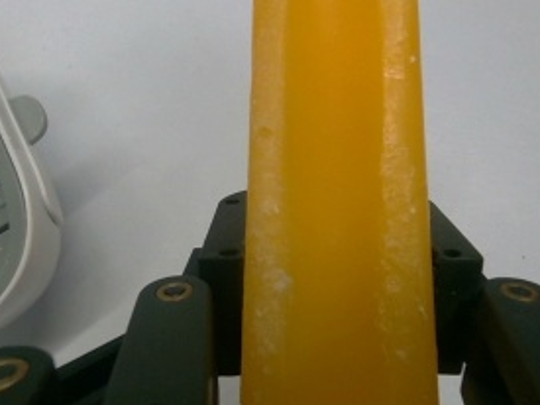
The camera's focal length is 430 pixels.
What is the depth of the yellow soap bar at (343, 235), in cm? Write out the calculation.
Real span ~ 3.2 cm
Edge pixels: (246, 235), (429, 235)
Span in the image = 429 - 246 = 183 px
Depth = focal length * real span / span in the image = 430 * 3.2 / 183 = 7.5 cm
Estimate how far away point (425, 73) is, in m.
0.232
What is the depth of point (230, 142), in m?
0.209
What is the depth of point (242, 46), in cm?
22.5
